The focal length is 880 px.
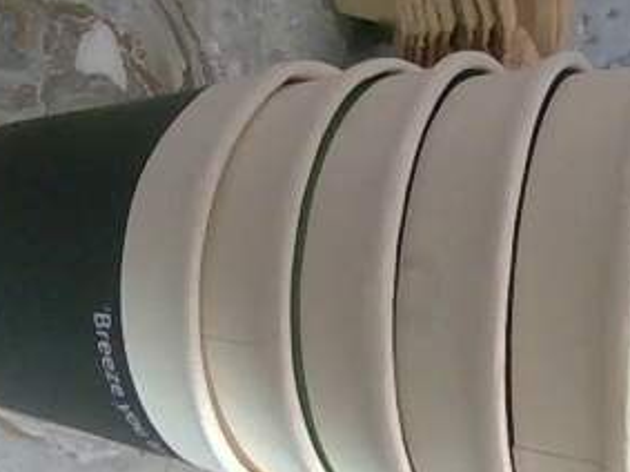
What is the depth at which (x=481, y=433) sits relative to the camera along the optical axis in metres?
0.122

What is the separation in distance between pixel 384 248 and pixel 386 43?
1.086 feet

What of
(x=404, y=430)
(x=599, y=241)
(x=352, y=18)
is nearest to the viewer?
(x=599, y=241)

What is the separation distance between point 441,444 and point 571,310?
0.097 ft

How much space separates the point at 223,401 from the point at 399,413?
1.29 inches

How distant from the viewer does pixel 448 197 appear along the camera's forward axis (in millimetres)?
122

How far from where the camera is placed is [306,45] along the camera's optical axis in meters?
0.382

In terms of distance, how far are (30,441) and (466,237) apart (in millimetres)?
180

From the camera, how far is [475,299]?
0.389 ft

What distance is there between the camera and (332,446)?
0.455 feet

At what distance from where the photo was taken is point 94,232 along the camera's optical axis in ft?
0.504

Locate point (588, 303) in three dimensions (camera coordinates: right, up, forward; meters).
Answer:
(0.036, -0.009, 0.112)

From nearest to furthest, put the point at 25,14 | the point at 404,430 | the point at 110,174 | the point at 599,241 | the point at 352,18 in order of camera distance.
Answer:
the point at 599,241, the point at 404,430, the point at 110,174, the point at 25,14, the point at 352,18

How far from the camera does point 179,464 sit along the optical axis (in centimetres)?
31.3

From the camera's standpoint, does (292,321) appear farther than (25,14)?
No

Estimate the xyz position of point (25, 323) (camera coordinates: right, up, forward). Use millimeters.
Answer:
(-53, -17, 168)

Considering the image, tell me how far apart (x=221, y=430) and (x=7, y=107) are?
0.139 metres

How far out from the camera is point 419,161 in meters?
0.127

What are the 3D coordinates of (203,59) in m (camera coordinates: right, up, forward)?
(-0.039, 0.062, 0.321)

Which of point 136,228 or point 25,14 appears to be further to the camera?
point 25,14

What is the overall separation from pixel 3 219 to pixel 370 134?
0.256 feet

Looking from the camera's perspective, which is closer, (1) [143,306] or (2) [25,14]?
(1) [143,306]

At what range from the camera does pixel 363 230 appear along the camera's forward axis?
12.6 cm
